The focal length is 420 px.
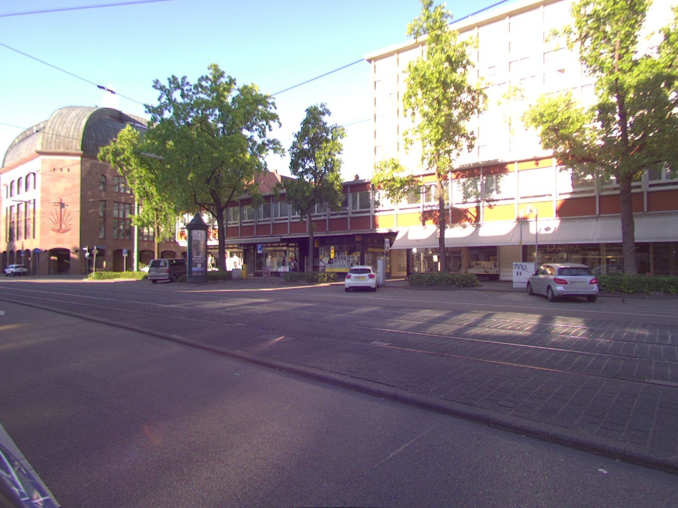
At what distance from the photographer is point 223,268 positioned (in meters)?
38.0

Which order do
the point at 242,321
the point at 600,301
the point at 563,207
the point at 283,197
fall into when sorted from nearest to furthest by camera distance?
1. the point at 242,321
2. the point at 600,301
3. the point at 563,207
4. the point at 283,197

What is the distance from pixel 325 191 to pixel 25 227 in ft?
175

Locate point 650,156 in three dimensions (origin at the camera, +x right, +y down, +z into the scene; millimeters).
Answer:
(13612, -4133, 18367)

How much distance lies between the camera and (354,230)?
3489 cm

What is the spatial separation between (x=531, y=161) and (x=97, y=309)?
81.4ft

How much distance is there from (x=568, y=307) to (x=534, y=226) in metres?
12.4

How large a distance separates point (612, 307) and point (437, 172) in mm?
12807

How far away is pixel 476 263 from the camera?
103ft

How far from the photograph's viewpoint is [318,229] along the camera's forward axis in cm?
3704

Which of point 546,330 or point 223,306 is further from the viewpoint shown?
point 223,306

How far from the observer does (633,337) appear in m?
7.57

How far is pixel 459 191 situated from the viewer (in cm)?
2970

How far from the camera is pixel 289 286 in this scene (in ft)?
98.9

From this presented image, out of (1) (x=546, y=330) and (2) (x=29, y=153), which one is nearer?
(1) (x=546, y=330)

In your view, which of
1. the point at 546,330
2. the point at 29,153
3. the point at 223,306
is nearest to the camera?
the point at 546,330

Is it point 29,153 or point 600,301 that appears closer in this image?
point 600,301

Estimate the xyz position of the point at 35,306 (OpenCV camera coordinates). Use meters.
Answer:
(-9.93, 1.69, 13.92)

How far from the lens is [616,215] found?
78.0ft

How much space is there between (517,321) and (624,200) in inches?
554

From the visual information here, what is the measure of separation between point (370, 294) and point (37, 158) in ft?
190

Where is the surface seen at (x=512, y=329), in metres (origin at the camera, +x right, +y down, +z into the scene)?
(3.55, 1.51, 8.65)

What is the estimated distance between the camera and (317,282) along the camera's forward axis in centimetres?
3027
